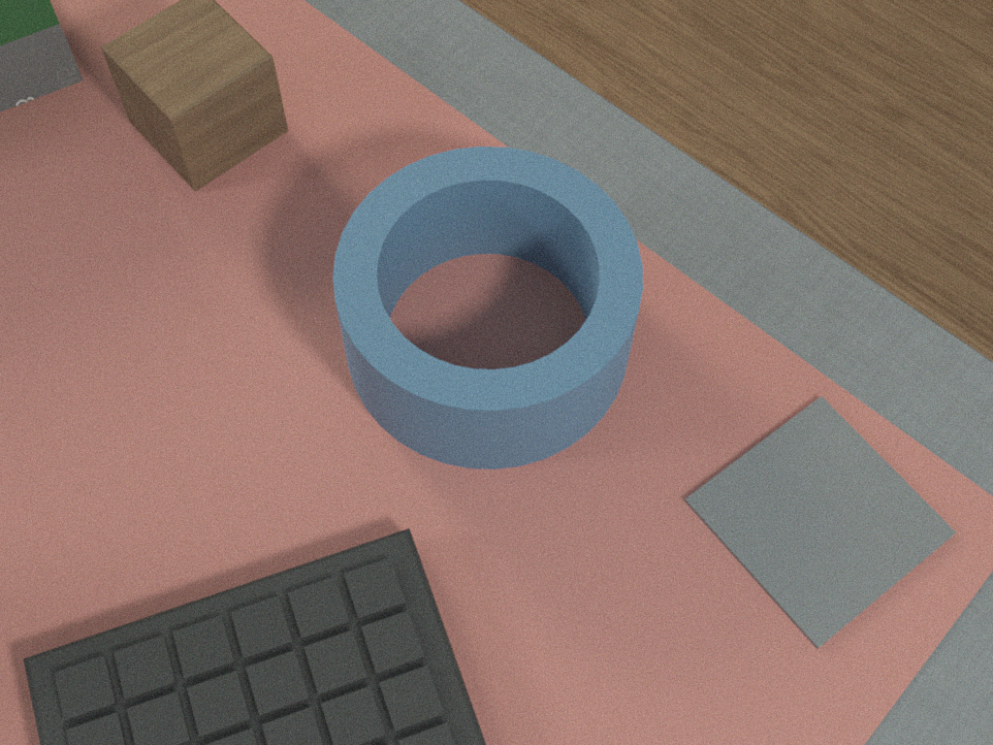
* **3D dist the cube at (198, 88) to the tile at (819, 520):** 274 mm
* **spatial distance point (128, 34) to point (466, 103):** 136 mm
* **the tile at (819, 520) depth (from camera):** 442 mm
* **depth to the cube at (198, 88):** 472 mm
* **point (521, 413) depth from viewpoint:** 414 mm
* **depth to point (156, 59):** 478 mm
* **camera-to-point (128, 34) distance:** 483 mm
* **camera depth of point (690, 661):** 421 mm
